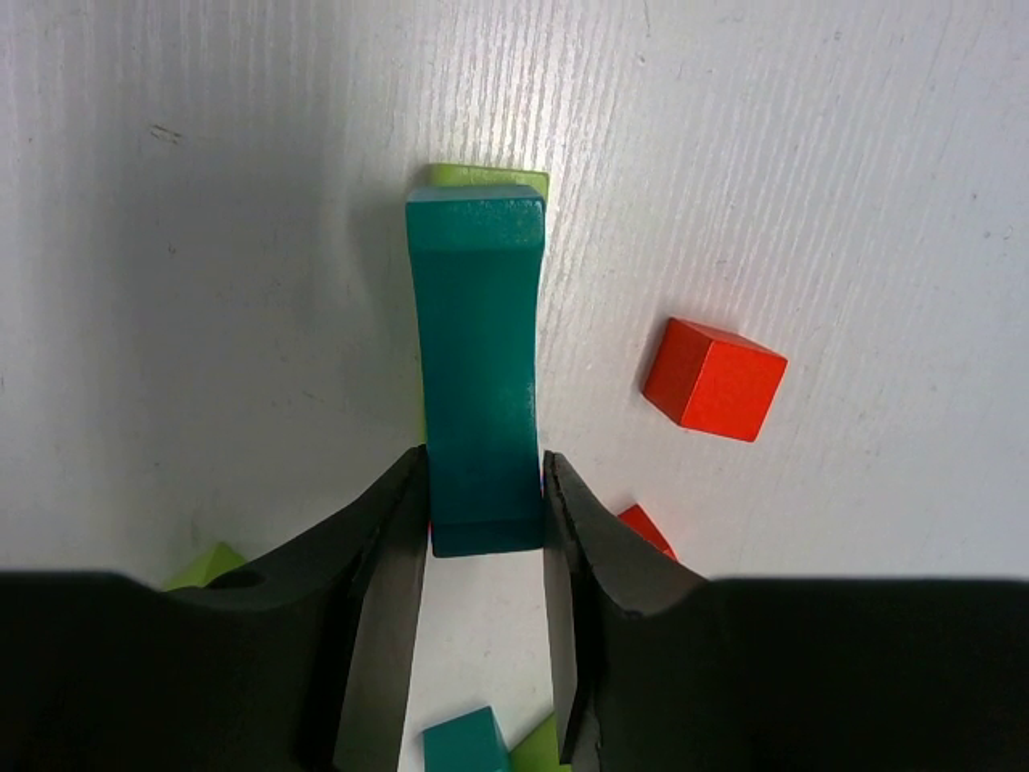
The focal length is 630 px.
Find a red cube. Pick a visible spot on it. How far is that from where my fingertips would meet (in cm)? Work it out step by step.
Where the fingertips would meet: at (488, 465), depth ≈ 14.9 cm
Red cube: at (713, 378), depth ≈ 16.5 cm
Forward = object depth - fingertip depth = 16.5 - 14.9 = 1.6 cm
Right of the fingertips ≈ 5.8 cm
Down from the fingertips ≈ -2.1 cm
Straight-line distance = √(forward² + right² + down²) = √(1.6² + 5.8² + (-2.1)²) = 6.4 cm
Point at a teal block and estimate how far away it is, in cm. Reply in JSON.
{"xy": [476, 237], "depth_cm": 11.8}
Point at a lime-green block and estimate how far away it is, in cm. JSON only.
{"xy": [219, 558], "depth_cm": 17.3}
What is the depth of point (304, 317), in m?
0.161
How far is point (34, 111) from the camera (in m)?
0.135
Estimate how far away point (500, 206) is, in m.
0.116
